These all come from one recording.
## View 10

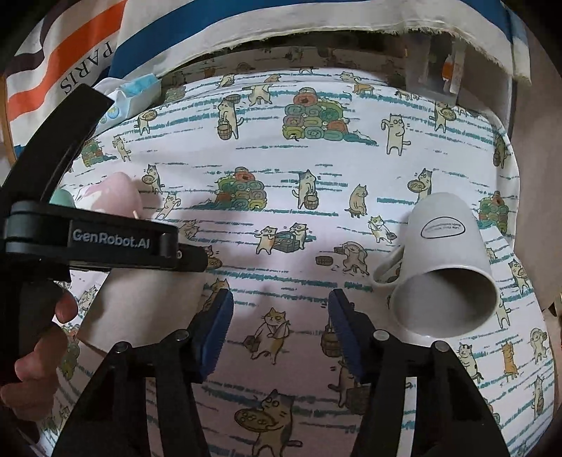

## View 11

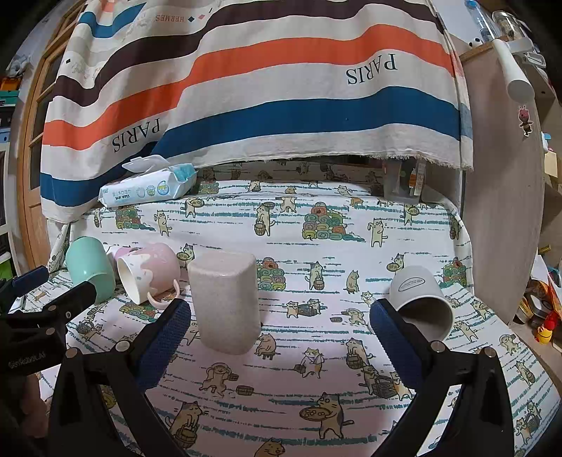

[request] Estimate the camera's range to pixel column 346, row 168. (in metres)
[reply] approx. 0.477 m
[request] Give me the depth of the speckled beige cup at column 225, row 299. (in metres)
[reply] approx. 0.196 m
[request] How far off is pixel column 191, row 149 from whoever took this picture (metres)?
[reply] approx. 0.398 m
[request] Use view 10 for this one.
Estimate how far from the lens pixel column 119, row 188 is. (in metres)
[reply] approx. 0.226 m
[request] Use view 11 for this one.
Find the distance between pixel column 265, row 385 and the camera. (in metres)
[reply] approx. 0.172 m
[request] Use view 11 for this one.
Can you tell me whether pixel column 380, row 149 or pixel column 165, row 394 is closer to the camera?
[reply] pixel column 165, row 394
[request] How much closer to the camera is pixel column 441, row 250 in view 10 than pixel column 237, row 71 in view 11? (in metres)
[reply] 0.208 m
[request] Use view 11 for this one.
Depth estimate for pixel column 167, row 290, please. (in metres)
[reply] approx. 0.332 m
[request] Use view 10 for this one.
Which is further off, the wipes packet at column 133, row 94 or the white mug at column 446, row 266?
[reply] the wipes packet
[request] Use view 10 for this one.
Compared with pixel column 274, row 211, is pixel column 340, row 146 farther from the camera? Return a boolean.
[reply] false
